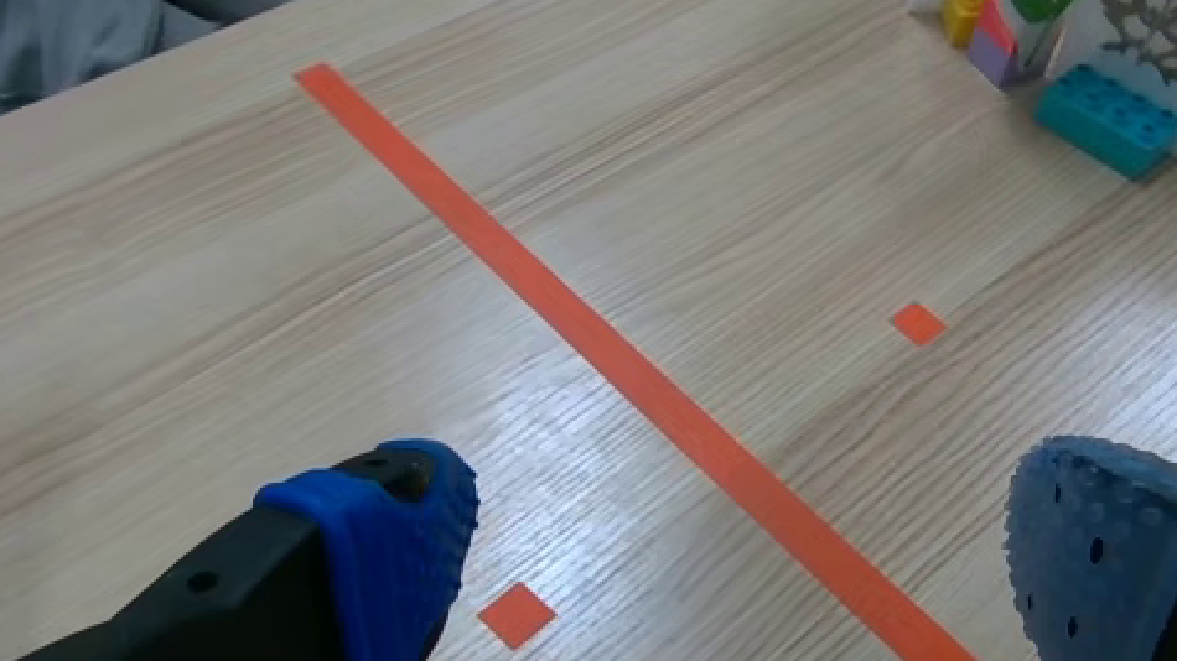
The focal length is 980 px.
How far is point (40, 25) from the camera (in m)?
0.649
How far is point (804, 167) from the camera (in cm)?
49.3
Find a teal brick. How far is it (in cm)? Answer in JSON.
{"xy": [1111, 112], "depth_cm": 49.3}
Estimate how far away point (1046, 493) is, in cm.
11.5
